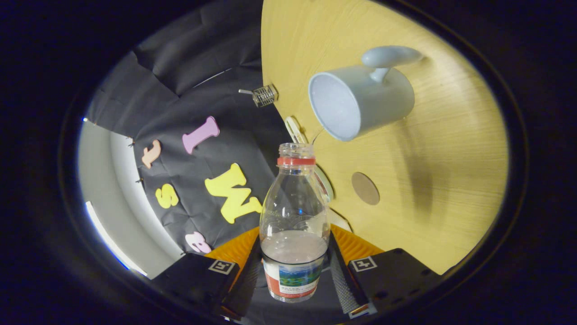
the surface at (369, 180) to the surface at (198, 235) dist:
116 cm
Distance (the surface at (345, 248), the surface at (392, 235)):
33 cm
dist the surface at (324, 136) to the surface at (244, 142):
52 cm
